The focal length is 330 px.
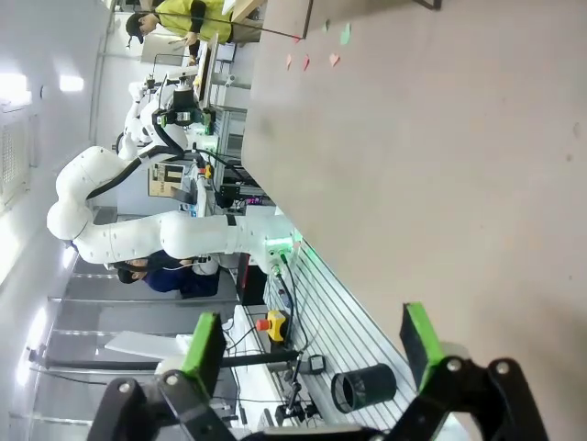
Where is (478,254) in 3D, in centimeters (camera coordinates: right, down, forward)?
(15.7, 2.5, 25.0)

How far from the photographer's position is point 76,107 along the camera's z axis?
370.3cm

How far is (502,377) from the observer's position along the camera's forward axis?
0.081m

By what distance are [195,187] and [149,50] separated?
3.653 meters

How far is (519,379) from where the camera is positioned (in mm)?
78

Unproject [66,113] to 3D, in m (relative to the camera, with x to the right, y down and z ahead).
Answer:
(-2.923, -1.448, 3.373)

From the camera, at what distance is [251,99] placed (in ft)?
3.272

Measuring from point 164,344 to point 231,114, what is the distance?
5.386 feet

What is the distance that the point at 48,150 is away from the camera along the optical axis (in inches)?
116.12

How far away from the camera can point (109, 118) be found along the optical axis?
482.9 centimetres

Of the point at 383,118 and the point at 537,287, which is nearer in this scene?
the point at 537,287

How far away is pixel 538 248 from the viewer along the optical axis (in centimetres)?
19.5

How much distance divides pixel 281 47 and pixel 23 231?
311.7 cm

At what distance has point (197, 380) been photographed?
9.7 cm

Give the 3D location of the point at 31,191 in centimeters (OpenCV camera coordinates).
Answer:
(-267.0, -35.1, 260.5)

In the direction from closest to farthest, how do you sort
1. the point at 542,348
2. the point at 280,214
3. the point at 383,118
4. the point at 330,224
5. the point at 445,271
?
the point at 542,348 < the point at 445,271 < the point at 383,118 < the point at 330,224 < the point at 280,214

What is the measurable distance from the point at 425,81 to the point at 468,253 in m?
0.185

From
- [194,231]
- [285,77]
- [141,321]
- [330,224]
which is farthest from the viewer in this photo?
[141,321]

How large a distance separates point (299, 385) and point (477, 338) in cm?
64.6

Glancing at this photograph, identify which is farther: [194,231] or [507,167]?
[194,231]

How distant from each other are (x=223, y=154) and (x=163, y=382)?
221.4 centimetres

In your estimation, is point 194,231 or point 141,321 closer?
point 194,231

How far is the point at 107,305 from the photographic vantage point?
11.151 ft
